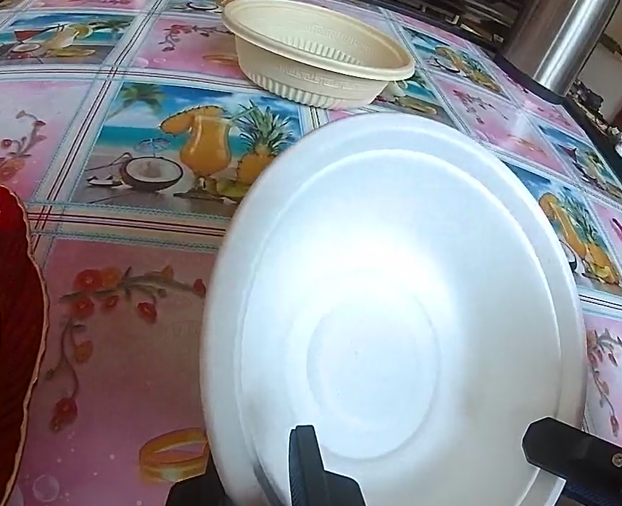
(1) Tell me how far into the scene the spot at pixel <202, 14> sits, measured from the camera. I need it in inches. Just the number.
Solution: 15.6
(2) What distance is the spot at pixel <469, 334> from the camera at in inches? Just the number.
Solution: 6.7
(3) The spot at pixel <541, 399> is how far from the camera in inches? Just the number.
Solution: 6.0
(4) Need depth of the spot at pixel <11, 139> from the camera. I need it in inches. Just the number.
Solution: 8.4
(5) Who is nearer to the camera, the spot at pixel <211, 354> or the spot at pixel <450, 107>?
Solution: spot at pixel <211, 354>
(6) please estimate depth for the spot at pixel <112, 101>
I need it in inches. Just the number.
Solution: 10.1
